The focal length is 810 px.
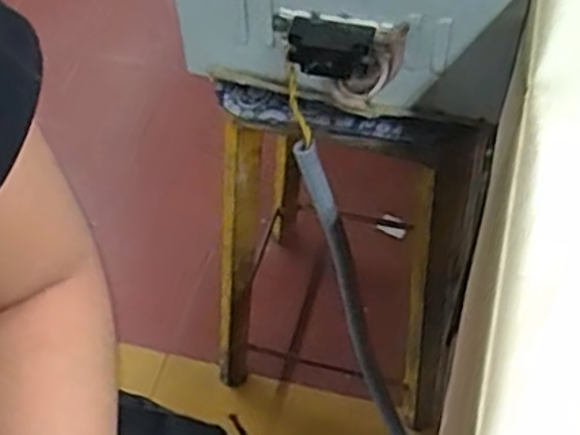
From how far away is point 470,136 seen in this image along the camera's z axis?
718 millimetres

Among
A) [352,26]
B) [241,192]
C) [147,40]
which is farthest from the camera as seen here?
[147,40]

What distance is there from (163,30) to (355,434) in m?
1.040

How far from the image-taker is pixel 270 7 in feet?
2.264

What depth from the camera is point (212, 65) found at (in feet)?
2.476

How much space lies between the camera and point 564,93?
516mm

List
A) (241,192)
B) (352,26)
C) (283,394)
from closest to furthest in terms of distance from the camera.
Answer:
(352,26)
(241,192)
(283,394)

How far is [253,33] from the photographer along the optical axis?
72.1 cm

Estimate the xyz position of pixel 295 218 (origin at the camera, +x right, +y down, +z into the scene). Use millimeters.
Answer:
(9, 0, 1280)

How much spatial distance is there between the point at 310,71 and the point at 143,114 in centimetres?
126.7

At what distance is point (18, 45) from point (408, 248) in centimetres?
102.5

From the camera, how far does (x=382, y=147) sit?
736mm

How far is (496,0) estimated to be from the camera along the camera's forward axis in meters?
0.626

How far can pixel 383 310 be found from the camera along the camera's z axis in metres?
1.291

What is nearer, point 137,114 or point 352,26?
point 352,26

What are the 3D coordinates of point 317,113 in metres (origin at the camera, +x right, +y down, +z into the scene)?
(0.025, -0.096, 0.743)

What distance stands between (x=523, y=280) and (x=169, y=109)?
153.4 centimetres

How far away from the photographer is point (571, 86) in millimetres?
516

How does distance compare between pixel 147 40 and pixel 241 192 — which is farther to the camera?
pixel 147 40

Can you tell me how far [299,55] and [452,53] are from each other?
12.9cm

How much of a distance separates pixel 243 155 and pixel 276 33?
154 mm

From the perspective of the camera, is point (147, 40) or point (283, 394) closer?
point (283, 394)

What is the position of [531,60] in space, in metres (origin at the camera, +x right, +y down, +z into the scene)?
(0.165, -0.107, 0.549)
